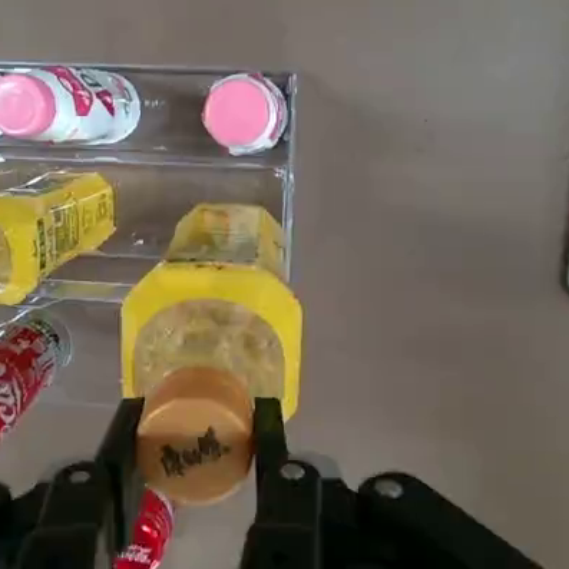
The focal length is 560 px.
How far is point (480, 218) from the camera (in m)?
0.53
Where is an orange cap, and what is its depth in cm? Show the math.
Pixel: (195, 422)
Edges: (194, 367), (194, 503)
Apparent size = 503 − 367 = 136 px
Actual size ≈ 3.2 cm
Distance = focal length × actual size ÷ apparent size = 560 × 3.2 ÷ 136 = 13.2 cm
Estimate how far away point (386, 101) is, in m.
0.52
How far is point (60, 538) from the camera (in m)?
0.08
